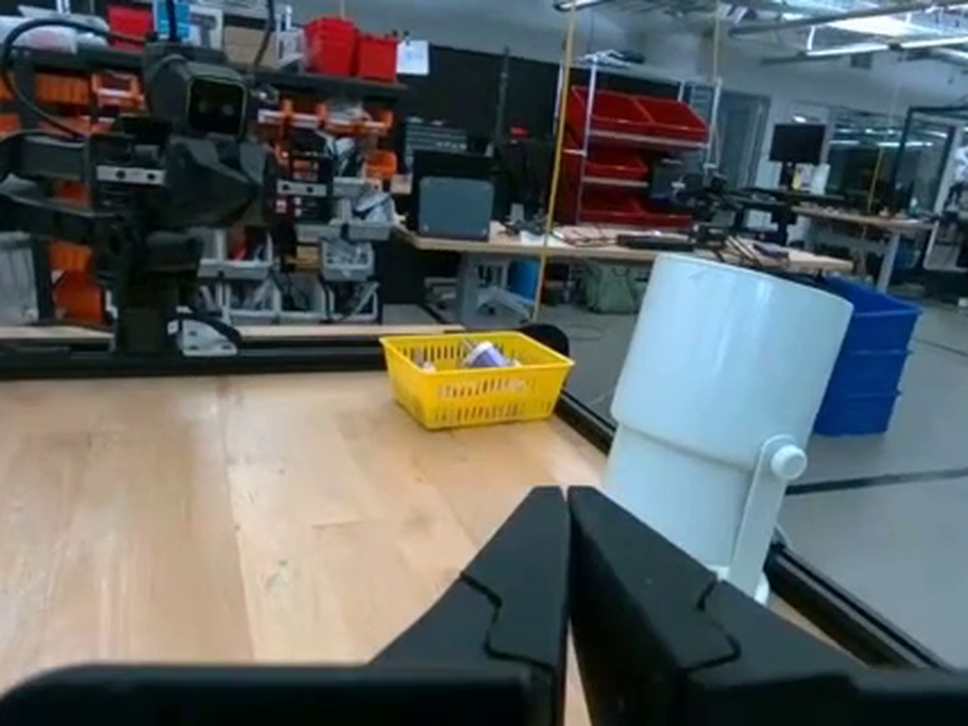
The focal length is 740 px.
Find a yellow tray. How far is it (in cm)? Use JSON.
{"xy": [459, 395], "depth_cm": 64.4}
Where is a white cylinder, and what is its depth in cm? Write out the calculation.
Pixel: (742, 330)
Opposite edges: (619, 385), (804, 441)
Size in pixels = √((804 − 619)² + (441 − 385)²) = 193 px
Real size ≈ 9.8 cm
Distance = focal length × real size / size in pixels = 740 × 9.8 / 193 = 37.6 cm
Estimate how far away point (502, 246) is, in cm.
236.8
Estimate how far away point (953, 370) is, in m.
4.332
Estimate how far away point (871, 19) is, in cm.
489.9
